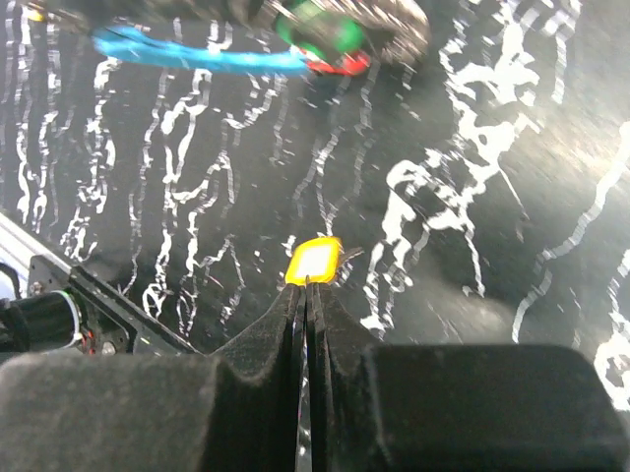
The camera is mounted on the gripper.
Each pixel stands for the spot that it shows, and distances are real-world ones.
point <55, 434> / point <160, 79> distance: 36.0 centimeters
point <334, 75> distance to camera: 25.4 centimeters
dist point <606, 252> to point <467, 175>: 7.9 centimeters
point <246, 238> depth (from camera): 30.6 centimeters
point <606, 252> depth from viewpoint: 19.3 centimeters
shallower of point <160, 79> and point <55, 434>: point <55, 434>
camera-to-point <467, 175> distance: 22.1 centimeters
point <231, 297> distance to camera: 32.1 centimeters
